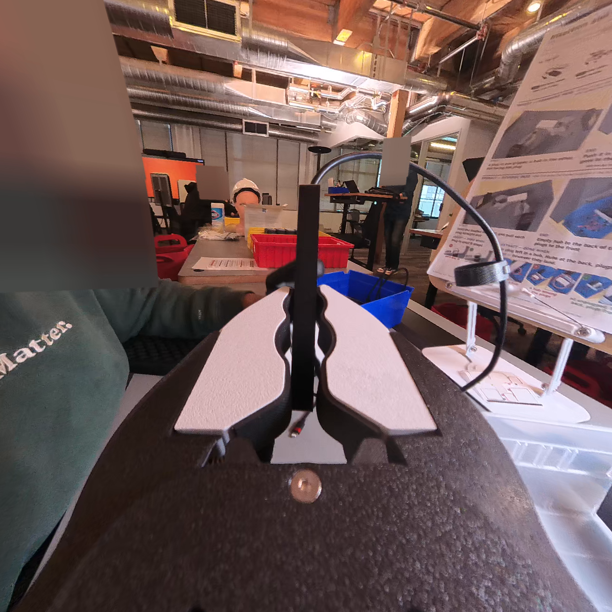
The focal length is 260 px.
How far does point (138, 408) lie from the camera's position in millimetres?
68

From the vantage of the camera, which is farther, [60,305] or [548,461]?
[60,305]

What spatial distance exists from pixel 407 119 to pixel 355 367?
5.719m

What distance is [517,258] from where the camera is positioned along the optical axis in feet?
1.326

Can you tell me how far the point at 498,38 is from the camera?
3402 millimetres

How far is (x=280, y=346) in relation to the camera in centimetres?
9.7

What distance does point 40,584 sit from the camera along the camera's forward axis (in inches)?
1.64

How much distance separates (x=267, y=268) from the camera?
3.413 ft

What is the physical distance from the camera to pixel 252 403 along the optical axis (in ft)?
0.227

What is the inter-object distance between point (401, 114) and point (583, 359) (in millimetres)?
4347

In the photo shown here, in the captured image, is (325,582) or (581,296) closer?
(325,582)

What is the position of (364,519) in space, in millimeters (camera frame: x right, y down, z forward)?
(10, 38, 45)

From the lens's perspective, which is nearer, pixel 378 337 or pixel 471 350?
pixel 378 337

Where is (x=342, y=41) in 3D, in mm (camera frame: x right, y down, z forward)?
(493, -3579, 3472)

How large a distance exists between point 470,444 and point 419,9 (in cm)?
416.9

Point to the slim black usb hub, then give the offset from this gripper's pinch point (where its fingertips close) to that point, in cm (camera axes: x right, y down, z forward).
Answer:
[306, 298], offset (0.1, 0.5, -2.6)

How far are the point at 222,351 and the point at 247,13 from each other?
4558 mm

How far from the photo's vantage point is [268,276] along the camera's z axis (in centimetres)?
40.3
